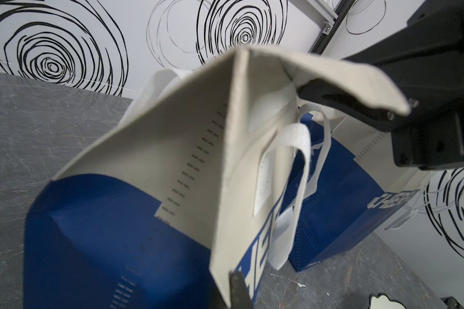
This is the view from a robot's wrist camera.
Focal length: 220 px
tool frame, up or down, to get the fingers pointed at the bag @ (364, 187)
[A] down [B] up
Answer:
[A] down
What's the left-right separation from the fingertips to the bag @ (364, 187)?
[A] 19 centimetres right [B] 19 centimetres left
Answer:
[A] 19 centimetres right
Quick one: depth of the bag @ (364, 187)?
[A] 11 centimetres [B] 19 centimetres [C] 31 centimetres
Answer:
[C] 31 centimetres
